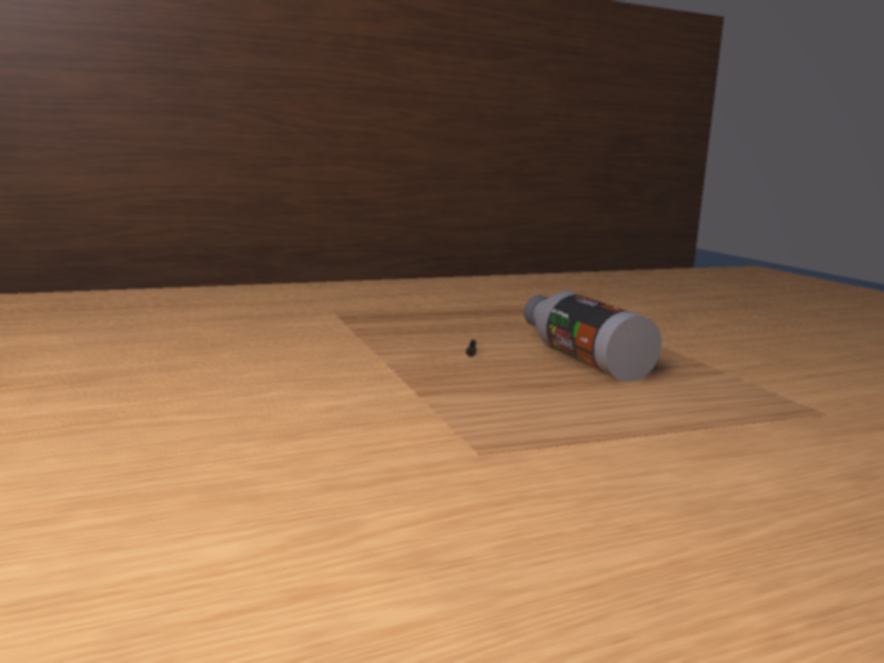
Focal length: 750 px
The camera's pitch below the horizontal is 14°.
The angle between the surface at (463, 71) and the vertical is 0°.
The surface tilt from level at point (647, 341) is 90°.
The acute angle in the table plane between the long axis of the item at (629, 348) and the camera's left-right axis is 66°.
